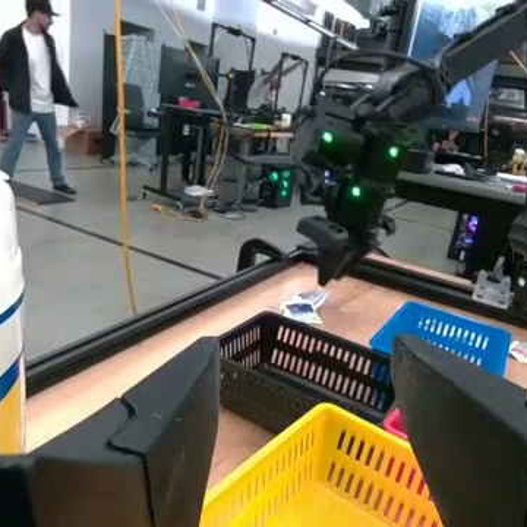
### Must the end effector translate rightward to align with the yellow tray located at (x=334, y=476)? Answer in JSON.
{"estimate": true}

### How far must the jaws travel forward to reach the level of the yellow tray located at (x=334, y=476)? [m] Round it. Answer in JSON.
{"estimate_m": 0.16}

